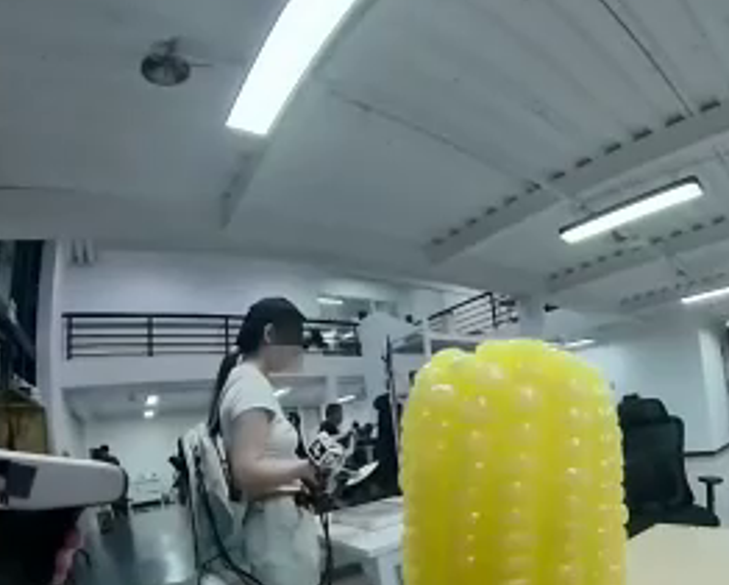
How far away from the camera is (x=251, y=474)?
1.138 m

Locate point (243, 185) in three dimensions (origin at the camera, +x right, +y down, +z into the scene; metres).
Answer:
(-0.793, -0.702, 2.959)

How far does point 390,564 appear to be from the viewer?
1.062 meters

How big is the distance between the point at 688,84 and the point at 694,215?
75.90 inches

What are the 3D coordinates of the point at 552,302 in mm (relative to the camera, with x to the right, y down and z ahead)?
(2256, 35, 4875)

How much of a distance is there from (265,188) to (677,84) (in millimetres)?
2744

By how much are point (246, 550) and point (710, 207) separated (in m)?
4.388

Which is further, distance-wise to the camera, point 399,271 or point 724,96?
point 399,271

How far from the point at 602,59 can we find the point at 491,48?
593 millimetres

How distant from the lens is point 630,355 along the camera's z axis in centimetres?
455.0

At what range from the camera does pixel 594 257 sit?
4.426 m

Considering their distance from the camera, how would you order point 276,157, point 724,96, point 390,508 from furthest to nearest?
point 276,157 → point 724,96 → point 390,508

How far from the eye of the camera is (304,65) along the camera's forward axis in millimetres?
1745

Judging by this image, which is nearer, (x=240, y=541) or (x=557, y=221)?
(x=240, y=541)

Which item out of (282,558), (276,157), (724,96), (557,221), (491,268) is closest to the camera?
(282,558)

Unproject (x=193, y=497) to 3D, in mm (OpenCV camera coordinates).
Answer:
(-543, 563, 1192)

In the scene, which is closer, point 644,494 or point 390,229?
point 644,494

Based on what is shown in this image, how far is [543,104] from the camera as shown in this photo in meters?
2.404

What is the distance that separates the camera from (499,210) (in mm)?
3558

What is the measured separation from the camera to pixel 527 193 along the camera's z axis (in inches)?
130.71

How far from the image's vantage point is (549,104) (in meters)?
2.396

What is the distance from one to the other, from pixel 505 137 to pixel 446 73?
2.255 feet

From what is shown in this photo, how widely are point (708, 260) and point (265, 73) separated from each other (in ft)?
15.335
